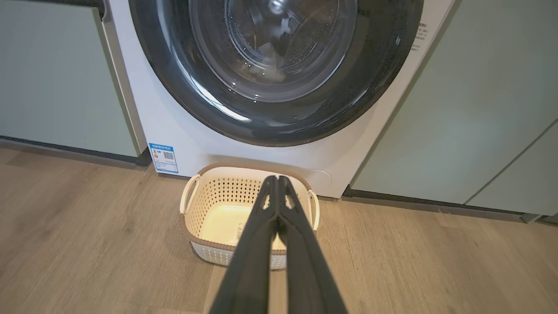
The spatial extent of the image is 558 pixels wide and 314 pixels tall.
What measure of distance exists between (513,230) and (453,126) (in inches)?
25.50

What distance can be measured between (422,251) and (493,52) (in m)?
0.551

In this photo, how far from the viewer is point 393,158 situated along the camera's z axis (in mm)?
566

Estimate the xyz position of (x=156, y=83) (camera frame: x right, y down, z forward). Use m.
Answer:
(-0.267, -0.151, 0.458)

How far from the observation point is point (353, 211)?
70.0 centimetres

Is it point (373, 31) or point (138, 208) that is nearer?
point (373, 31)

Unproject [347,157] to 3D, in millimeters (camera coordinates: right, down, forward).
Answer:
(184, 14, 570)

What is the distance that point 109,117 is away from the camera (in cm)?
53.3

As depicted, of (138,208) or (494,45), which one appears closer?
(494,45)

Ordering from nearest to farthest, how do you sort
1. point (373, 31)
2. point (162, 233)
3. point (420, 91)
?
point (373, 31), point (420, 91), point (162, 233)

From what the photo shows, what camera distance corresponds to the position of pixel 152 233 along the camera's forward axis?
551 millimetres

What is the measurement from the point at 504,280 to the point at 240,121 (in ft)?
2.954

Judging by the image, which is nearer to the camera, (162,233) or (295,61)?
(295,61)

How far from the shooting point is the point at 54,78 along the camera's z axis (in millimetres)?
465

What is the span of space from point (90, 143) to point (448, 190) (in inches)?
42.73

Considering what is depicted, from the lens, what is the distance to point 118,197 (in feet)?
2.047

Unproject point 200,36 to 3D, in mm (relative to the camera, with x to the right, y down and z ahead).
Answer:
(-150, -224, 405)

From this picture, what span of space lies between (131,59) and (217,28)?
194mm

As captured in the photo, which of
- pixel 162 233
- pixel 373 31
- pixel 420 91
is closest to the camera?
pixel 373 31

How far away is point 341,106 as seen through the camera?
430 mm

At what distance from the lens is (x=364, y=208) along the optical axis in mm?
716

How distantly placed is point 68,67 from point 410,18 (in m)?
0.681

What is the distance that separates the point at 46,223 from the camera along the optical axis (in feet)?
1.753
